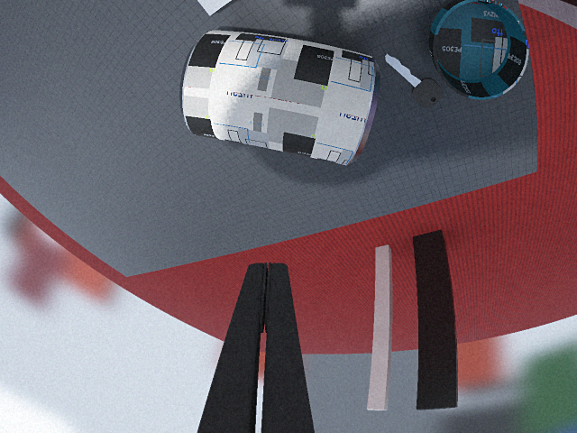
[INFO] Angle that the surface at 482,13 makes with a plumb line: 90°
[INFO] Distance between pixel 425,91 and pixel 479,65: 5 cm
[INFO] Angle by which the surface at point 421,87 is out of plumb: 88°
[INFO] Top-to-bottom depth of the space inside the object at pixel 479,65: 2 cm
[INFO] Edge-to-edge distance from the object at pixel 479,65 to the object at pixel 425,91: 1 cm
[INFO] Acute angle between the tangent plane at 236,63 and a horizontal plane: 47°
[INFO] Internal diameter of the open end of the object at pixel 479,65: 7 cm
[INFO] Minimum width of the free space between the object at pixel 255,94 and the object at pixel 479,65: 4 cm
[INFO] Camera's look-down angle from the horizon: 38°
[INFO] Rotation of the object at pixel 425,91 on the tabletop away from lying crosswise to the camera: 32°
